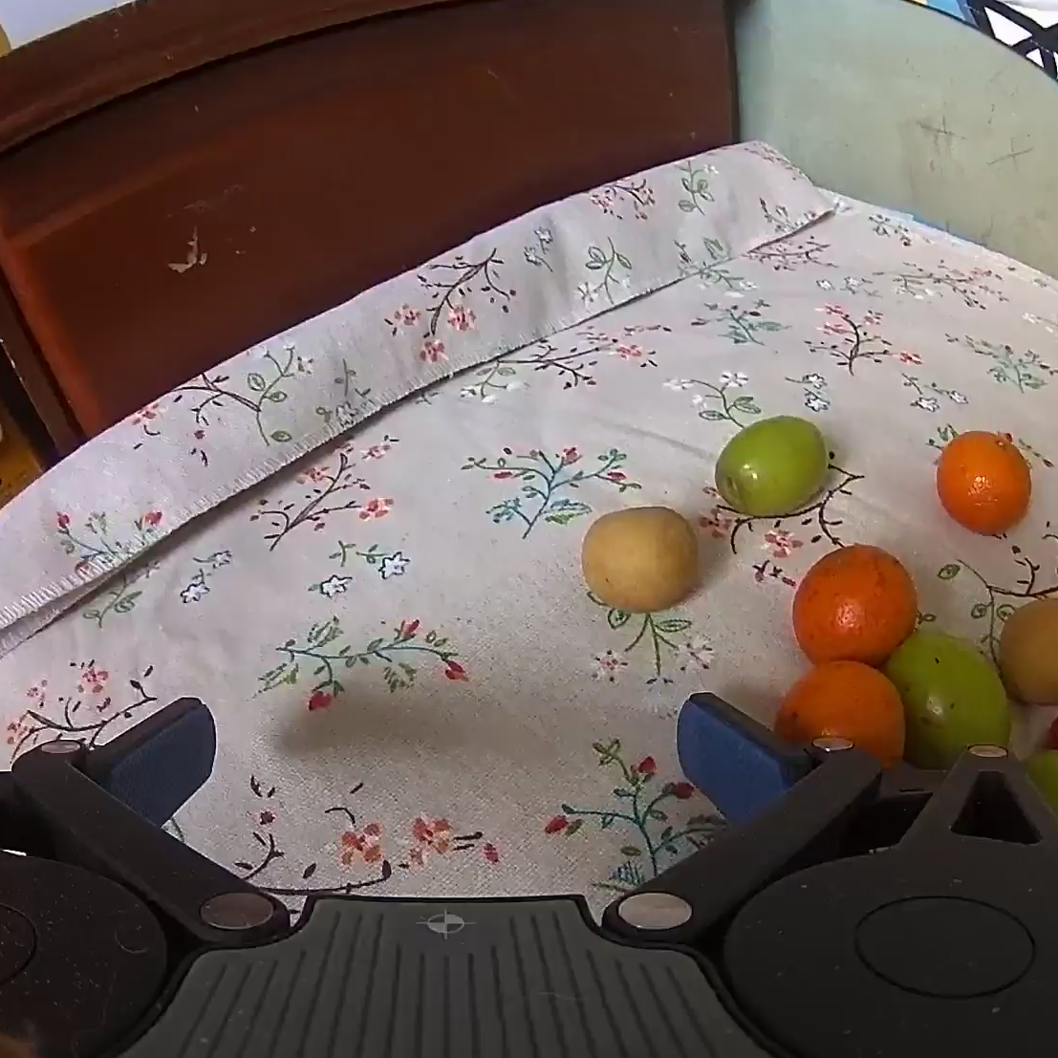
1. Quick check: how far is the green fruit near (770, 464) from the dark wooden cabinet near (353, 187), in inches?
7 inches
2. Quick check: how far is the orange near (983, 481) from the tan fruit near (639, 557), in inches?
4 inches
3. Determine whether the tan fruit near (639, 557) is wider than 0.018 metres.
yes
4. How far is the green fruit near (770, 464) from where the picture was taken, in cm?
18 centimetres
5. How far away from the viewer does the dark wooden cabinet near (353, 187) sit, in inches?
10 inches
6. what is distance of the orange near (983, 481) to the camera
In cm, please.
16 centimetres
